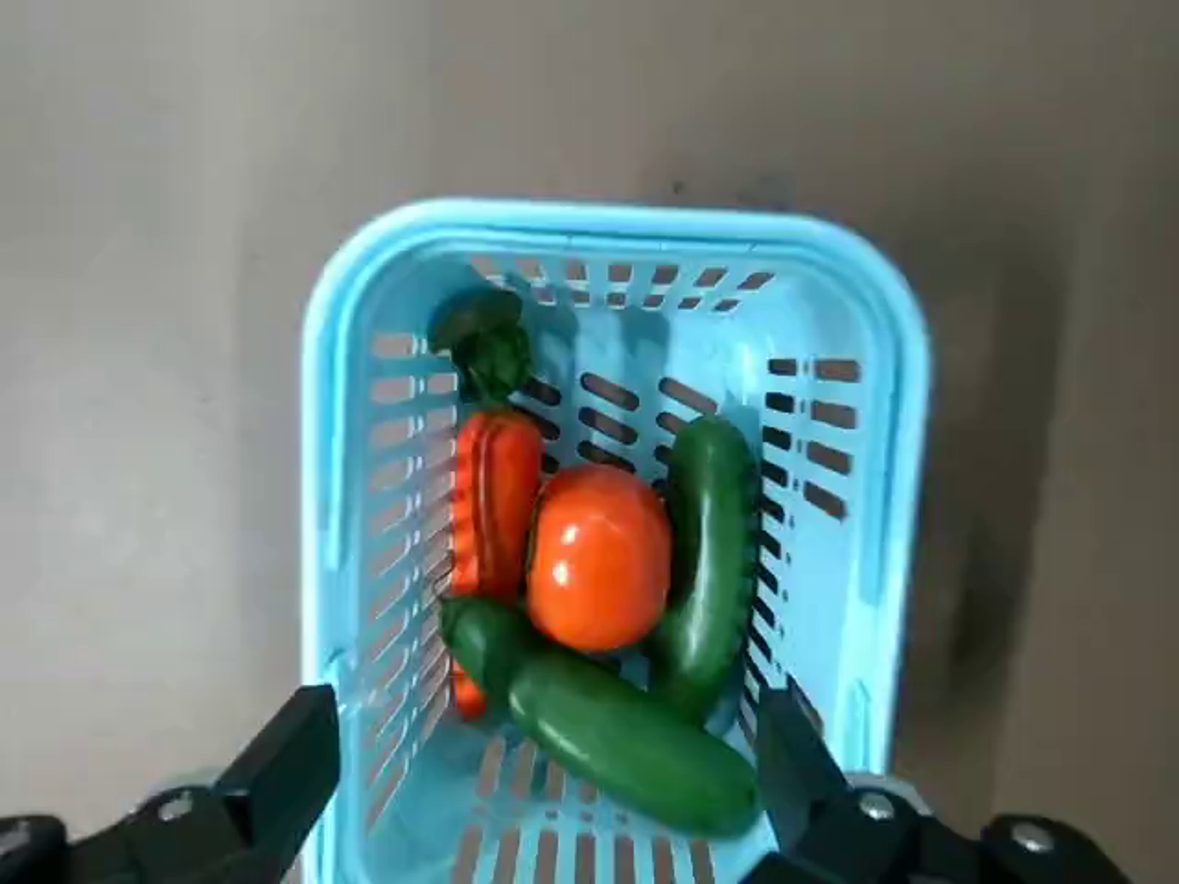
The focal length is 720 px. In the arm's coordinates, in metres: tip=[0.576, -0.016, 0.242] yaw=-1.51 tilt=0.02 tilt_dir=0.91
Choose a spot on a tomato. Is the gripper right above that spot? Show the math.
Tomato: pixel (599, 571)
Where the gripper would land: (580, 532)
Error right in the image ≈ 0.009 m
Error up in the image ≈ -0.017 m
Image right, in the arm's axes = (cos(yaw), sin(yaw)) = (cos(-1.51), sin(-1.51)) = (0.061, -0.998)
Image up, in the arm's axes = (-sin(yaw), cos(yaw)) = (0.998, 0.061)
Move = error right · image right + error up · image up = 0.009 · (0.061, -0.998) + (-0.017) · (0.998, 0.061) = (-0.016, -0.010) m
Goal = tip + move = (0.576, -0.016) + (-0.016, -0.010) = (0.560, -0.026) m
Length of the move = √((-0.016)² + (-0.010)²) = 0.019 m
Lined up (within 0.02 m)? 0.019 < 0.02, so yes
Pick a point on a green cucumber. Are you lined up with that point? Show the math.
Green cucumber: pixel (616, 737)
Where the gripper would land: (580, 532)
Error right in the image ≈ 0.015 m
Error up in the image ≈ -0.091 m
Image right, in the arm's axes = (cos(yaw), sin(yaw)) = (cos(-1.51), sin(-1.51)) = (0.061, -0.998)
Image up, in the arm's axes = (-sin(yaw), cos(yaw)) = (0.998, 0.061)
Move = error right · image right + error up · image up = 0.015 · (0.061, -0.998) + (-0.091) · (0.998, 0.061) = (-0.090, -0.021) m
Goal = tip + move = (0.576, -0.016) + (-0.090, -0.021) = (0.486, -0.037) m
Length of the move = √((-0.090)² + (-0.021)²) = 0.092 m
Lined up (within 0.02 m)? 0.092 ≥ 0.02, so no
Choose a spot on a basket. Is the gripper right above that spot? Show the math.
Basket: pixel (776, 323)
Where the gripper would land: (580, 532)
Error right in the image ≈ 0.085 m
Error up in the image ≈ 0.091 m
Image right, in the arm's axes = (cos(yaw), sin(yaw)) = (cos(-1.51), sin(-1.51)) = (0.061, -0.998)
Image up, in the arm's axes = (-sin(yaw), cos(yaw)) = (0.998, 0.061)
Move = error right · image right + error up · image up = 0.085 · (0.061, -0.998) + 0.091 · (0.998, 0.061) = (0.096, -0.079) m
Goal = tip + move = (0.576, -0.016) + (0.096, -0.079) = (0.672, -0.095) m
Length of the move = √(0.096² + (-0.079)²) = 0.124 m
Lined up (within 0.02 m)? 0.124 ≥ 0.02, so no
